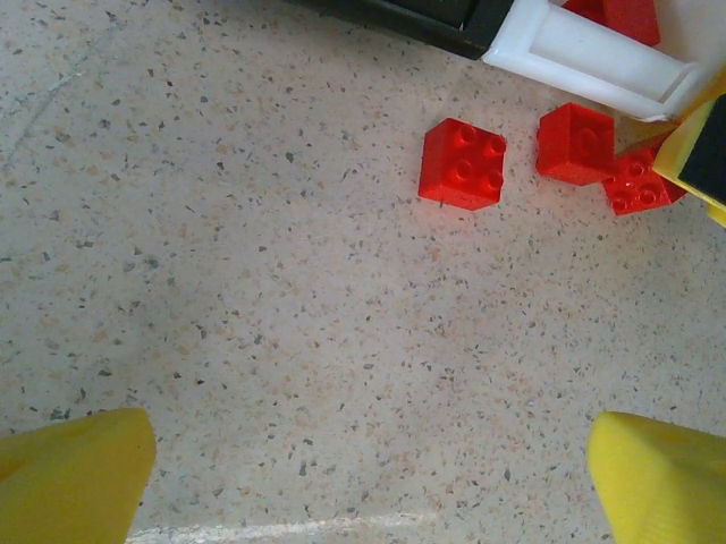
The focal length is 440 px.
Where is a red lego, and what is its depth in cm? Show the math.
Location: (462, 164)
Edges: (454, 205), (471, 124)
Size in pixels = √((471 − 454)² + (205 − 124)²) = 83 px
Real size ≈ 3.6 cm
Depth = focal length × real size / size in pixels = 440 × 3.6 / 83 = 19.1 cm
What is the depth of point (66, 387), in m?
0.144
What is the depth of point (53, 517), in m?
0.066
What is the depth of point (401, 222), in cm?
19.8
